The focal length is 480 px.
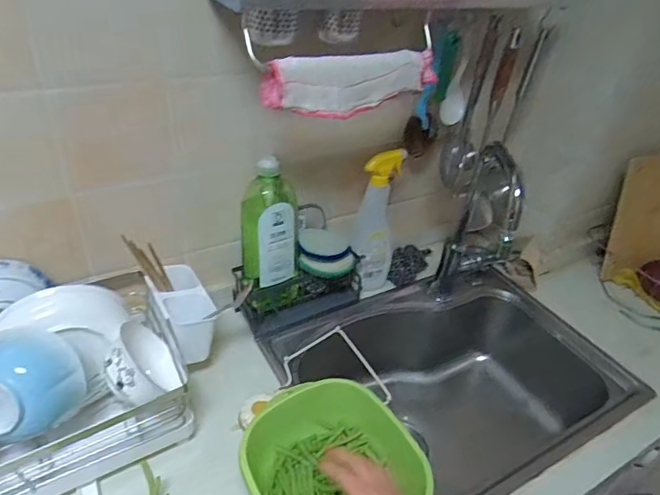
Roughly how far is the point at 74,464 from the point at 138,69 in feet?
1.74

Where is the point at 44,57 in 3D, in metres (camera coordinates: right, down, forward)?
(-0.361, -0.240, 0.608)

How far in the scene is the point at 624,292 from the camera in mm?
1032

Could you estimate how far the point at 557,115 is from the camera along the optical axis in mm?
956

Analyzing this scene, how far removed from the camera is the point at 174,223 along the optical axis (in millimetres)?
786

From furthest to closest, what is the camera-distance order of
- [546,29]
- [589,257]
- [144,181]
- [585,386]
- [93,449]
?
[589,257] > [585,386] > [546,29] > [144,181] > [93,449]

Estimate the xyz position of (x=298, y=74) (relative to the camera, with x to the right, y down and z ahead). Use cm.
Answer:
(-3.8, -21.2, 59.2)

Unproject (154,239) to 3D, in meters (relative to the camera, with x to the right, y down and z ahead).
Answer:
(-0.287, -0.012, 0.786)

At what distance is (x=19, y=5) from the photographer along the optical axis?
0.57 m

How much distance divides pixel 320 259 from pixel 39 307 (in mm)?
433

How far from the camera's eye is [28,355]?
1.856 ft

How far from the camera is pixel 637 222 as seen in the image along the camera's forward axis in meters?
1.02

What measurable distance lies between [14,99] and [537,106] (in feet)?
3.00

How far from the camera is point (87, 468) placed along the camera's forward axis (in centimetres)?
61.2

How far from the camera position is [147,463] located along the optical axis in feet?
2.14

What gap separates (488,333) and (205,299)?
642mm

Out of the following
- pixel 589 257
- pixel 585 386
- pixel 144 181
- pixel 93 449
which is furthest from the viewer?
pixel 589 257

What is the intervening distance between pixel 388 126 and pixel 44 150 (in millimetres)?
580

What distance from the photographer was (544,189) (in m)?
1.03

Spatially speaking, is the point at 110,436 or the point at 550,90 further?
the point at 550,90

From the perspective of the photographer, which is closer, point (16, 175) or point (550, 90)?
point (16, 175)

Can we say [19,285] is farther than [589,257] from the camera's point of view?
No

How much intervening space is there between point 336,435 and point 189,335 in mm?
258
